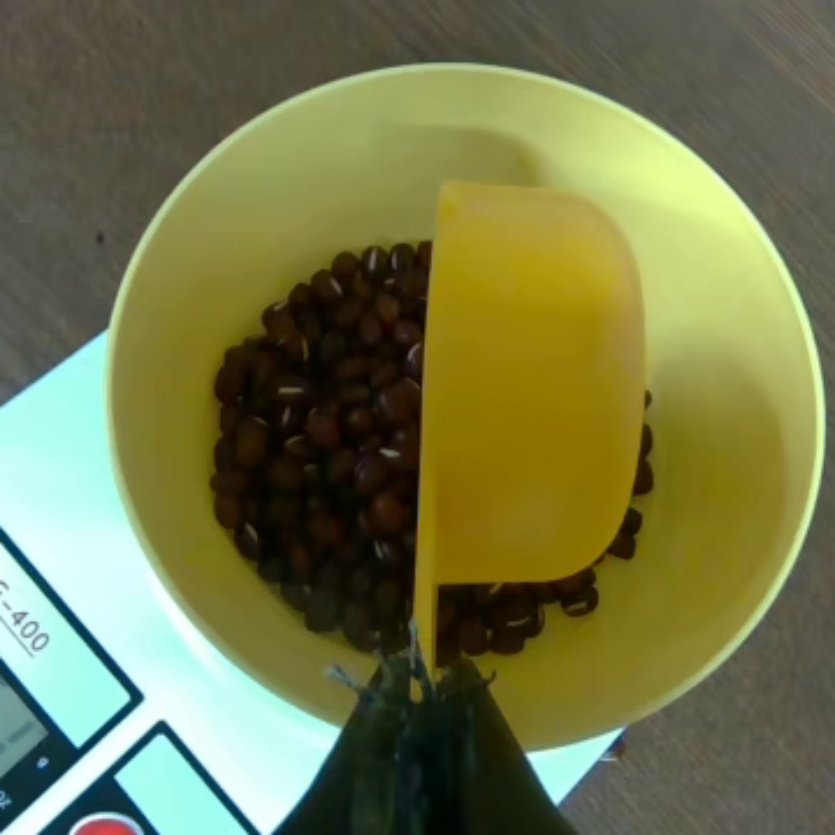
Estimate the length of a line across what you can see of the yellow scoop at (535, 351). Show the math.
Actual size ≈ 6.1 cm
Edges: (525, 580), (543, 189)
Size in the image = √((543 - 525)² + (580 - 189)²) = 391 px
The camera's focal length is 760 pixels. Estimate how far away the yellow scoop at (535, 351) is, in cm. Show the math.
Distance from the camera = focal length × actual size / size in the image = 760 × 6.1 / 391 = 11.9 cm
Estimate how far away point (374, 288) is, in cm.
16.3
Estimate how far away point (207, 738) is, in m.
0.160
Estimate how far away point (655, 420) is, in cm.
16.7
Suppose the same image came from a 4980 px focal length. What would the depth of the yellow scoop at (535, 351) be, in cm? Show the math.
Distance from the camera = focal length × actual size / size in the image = 4980 × 6.1 / 391 = 77.7 cm
